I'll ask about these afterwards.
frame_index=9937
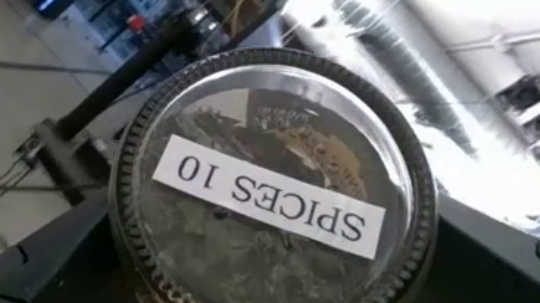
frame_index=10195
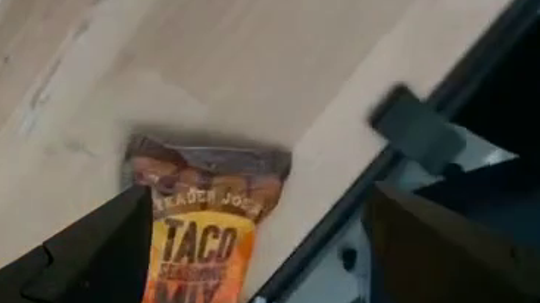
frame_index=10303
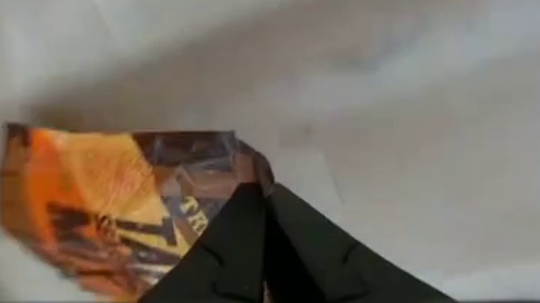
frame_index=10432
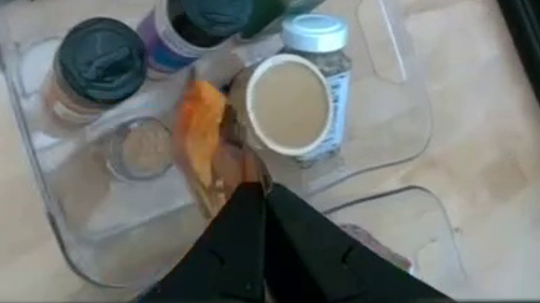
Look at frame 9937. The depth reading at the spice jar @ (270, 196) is eight centimetres.
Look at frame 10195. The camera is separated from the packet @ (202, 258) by twenty-three centimetres.
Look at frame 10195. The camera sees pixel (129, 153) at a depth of twenty-one centimetres.
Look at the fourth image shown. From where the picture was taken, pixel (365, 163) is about forty-four centimetres away.
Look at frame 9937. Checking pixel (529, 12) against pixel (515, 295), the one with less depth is pixel (515, 295).
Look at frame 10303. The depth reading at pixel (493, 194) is nineteen centimetres.
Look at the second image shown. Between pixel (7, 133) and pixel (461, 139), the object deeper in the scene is pixel (461, 139).
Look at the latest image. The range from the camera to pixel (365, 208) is forty-four centimetres.
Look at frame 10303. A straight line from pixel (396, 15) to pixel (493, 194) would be eight centimetres long.
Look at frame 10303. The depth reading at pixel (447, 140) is eighteen centimetres.
